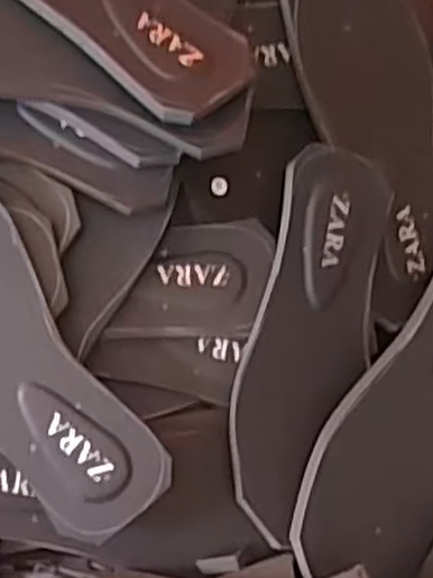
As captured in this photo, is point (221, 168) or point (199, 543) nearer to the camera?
point (199, 543)

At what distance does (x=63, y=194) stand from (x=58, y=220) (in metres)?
0.016

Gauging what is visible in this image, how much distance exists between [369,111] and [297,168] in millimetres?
82

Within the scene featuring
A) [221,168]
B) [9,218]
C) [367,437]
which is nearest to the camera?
[9,218]

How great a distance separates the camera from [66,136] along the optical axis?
1.590 feet

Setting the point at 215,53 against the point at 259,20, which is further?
the point at 259,20

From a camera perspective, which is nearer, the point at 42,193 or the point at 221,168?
the point at 42,193

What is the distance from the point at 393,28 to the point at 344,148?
0.332 feet

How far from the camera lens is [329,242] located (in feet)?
1.712

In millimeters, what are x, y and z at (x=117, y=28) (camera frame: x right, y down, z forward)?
(-58, -148, 474)

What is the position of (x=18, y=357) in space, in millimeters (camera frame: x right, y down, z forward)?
(-114, 39, 450)

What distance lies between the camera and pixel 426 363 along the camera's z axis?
20.46 inches

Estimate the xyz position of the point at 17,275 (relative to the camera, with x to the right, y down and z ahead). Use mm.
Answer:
(-114, -7, 451)

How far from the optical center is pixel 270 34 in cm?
56.2

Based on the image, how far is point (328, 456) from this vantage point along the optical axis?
489mm

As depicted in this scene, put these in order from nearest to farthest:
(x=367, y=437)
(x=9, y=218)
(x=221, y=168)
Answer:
1. (x=9, y=218)
2. (x=367, y=437)
3. (x=221, y=168)

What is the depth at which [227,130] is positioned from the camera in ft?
1.590

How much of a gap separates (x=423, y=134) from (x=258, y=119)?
0.383 feet

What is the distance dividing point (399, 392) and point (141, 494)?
0.587 ft

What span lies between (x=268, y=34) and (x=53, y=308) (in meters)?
0.244

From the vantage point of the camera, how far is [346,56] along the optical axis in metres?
0.561

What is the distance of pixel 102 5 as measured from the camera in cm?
48.3

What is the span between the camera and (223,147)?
0.484 metres
